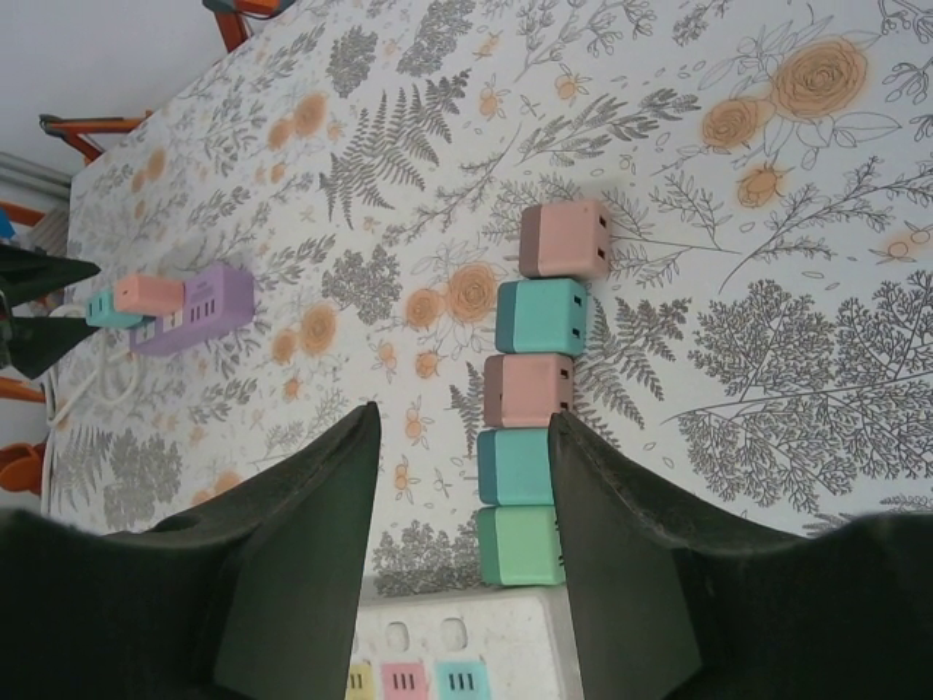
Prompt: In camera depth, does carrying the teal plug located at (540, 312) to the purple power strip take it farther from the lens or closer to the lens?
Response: farther

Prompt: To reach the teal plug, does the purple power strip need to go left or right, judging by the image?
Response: right

